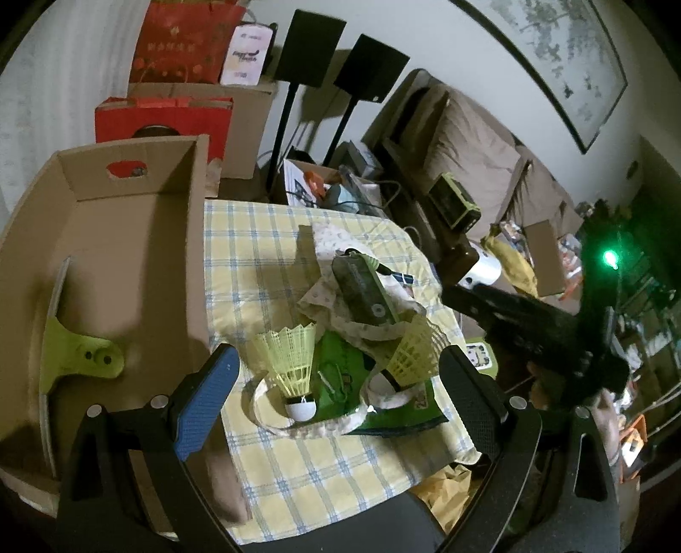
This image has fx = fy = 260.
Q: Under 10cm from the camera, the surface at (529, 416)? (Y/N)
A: Y
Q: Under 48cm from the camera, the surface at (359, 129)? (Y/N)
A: N
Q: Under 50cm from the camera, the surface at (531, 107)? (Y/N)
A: N
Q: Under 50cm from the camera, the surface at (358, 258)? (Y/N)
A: Y
